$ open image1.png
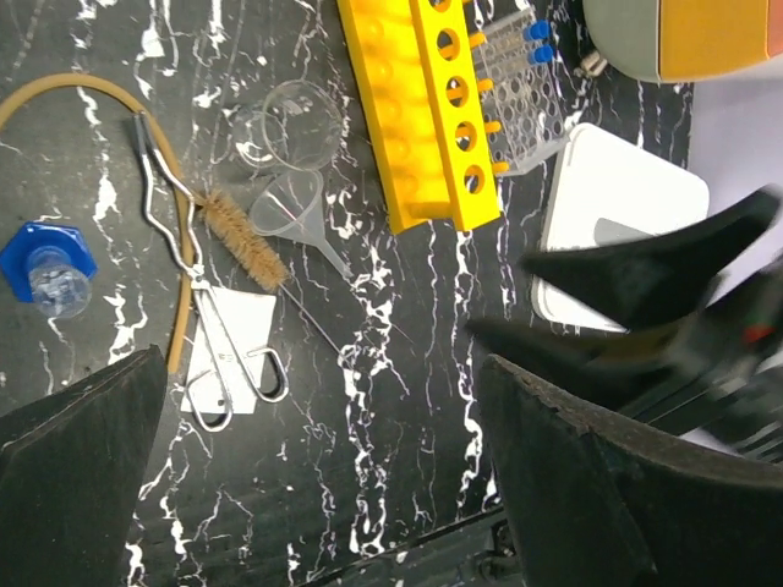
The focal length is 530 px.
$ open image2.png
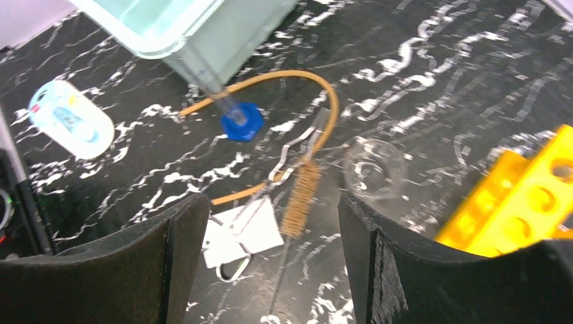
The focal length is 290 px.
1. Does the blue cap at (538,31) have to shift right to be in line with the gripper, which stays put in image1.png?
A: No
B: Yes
A
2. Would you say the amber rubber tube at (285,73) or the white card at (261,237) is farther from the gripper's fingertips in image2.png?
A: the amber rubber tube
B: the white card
A
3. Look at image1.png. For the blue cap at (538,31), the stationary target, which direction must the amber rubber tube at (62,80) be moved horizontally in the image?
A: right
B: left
A
